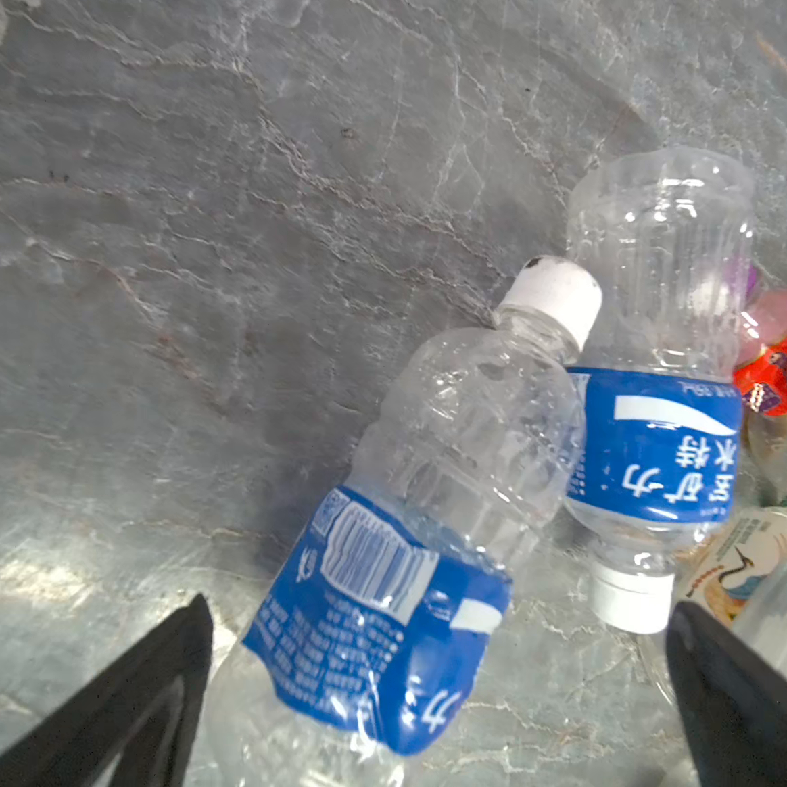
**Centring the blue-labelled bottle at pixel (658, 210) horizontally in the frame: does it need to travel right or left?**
left

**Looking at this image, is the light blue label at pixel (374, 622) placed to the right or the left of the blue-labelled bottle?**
left

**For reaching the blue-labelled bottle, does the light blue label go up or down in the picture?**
up

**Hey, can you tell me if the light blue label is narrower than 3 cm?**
no

